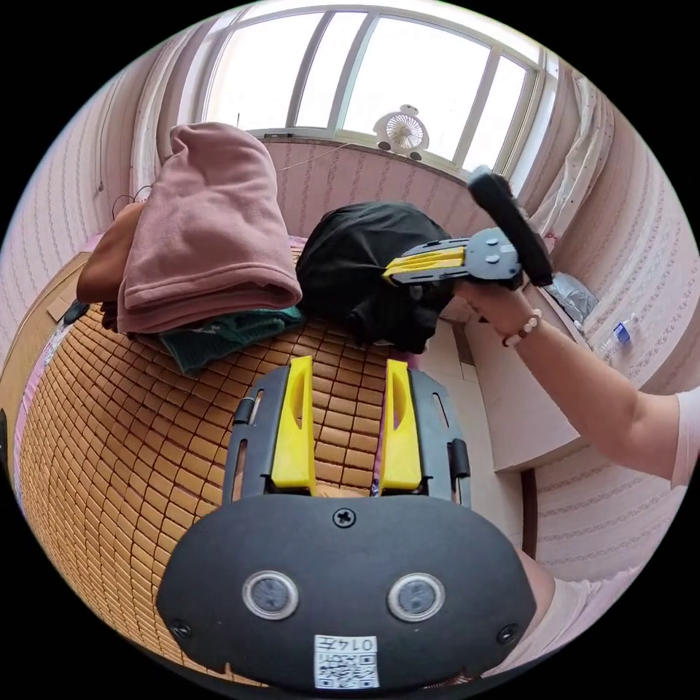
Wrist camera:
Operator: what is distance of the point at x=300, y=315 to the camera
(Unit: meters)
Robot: Its depth is about 0.302 meters.
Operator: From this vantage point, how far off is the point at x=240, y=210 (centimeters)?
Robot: The point at x=240, y=210 sits about 15.7 centimeters away.
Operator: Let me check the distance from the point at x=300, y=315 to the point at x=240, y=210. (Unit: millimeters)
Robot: That's roughly 171 millimeters.
